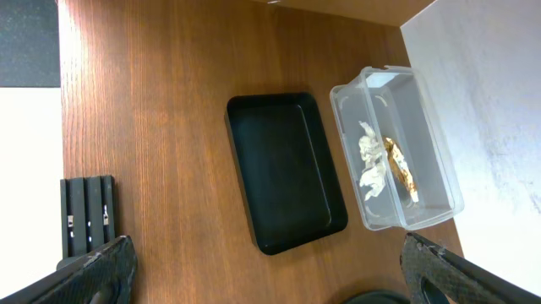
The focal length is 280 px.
Q1. Which way is the black tray located at (293, 199) from the gripper, left or right?
A1. Right.

Q2. Work out how far the black tray located at (293, 199) is from the camera's viewpoint.
A2. 20.0 inches.

